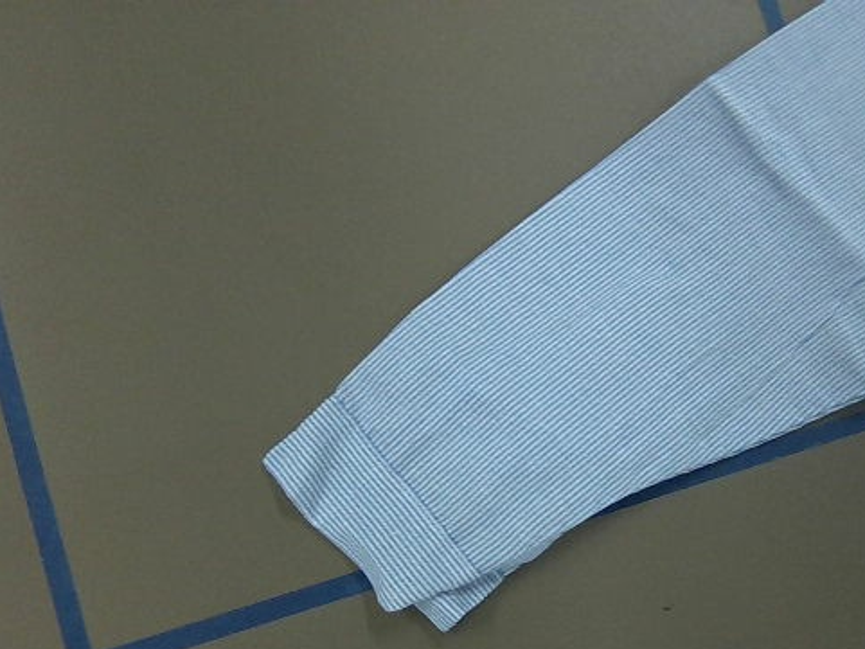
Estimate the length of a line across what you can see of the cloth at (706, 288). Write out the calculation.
Real size ≈ 16.1 cm
Edges: (629, 141), (781, 432)
Size in the image = √((781 - 629)² + (432 - 141)²) = 328 px
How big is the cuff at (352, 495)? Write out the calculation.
Real size ≈ 9.7 cm
Edges: (297, 428), (434, 595)
Size in the image = √((434 - 297)² + (595 - 428)²) = 216 px
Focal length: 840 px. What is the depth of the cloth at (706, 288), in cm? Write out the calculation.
Depth = focal length · real size / size in the image = 840 · 16.1 / 328 = 41.2 cm
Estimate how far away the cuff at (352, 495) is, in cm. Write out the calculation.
Depth = focal length · real size / size in the image = 840 · 9.7 / 216 = 37.7 cm
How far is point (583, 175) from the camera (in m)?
0.408
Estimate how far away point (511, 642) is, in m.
0.385
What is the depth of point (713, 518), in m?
0.401
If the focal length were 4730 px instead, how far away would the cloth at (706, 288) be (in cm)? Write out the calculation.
Depth = focal length · real size / size in the image = 4730 · 16.1 / 328 = 232.2 cm
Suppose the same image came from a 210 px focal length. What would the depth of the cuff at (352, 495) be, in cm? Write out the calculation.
Depth = focal length · real size / size in the image = 210 · 9.7 / 216 = 9.4 cm
